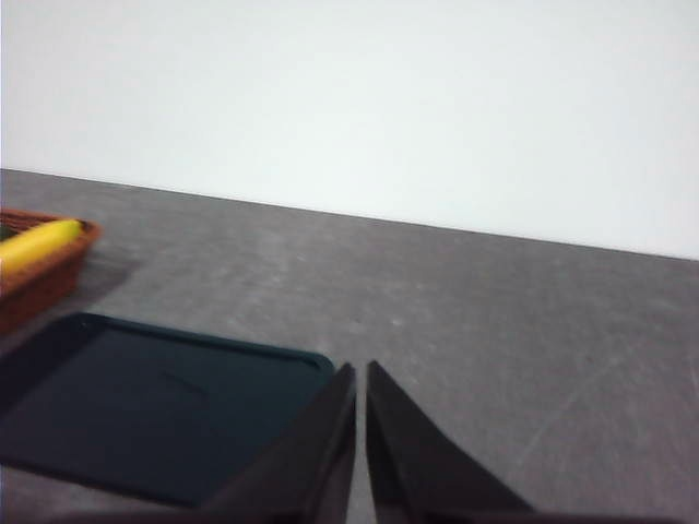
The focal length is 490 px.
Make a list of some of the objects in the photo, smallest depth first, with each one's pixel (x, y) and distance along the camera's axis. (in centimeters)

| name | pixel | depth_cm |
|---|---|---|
| black tray | [165, 415] | 37.1 |
| brown basket | [35, 288] | 46.0 |
| yellow banana | [25, 248] | 47.9 |

